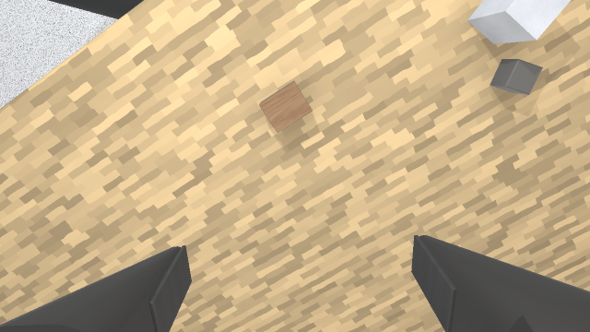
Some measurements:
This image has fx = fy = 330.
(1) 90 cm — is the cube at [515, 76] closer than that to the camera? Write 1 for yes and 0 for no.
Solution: 1
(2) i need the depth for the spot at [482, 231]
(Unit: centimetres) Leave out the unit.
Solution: 47.7
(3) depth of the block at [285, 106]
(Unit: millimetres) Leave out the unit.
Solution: 384
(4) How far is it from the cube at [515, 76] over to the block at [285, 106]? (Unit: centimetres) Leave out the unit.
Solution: 27.1
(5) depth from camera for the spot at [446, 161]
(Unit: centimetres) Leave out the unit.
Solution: 44.4
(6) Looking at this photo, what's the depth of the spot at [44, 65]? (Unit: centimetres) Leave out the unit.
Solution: 101.0
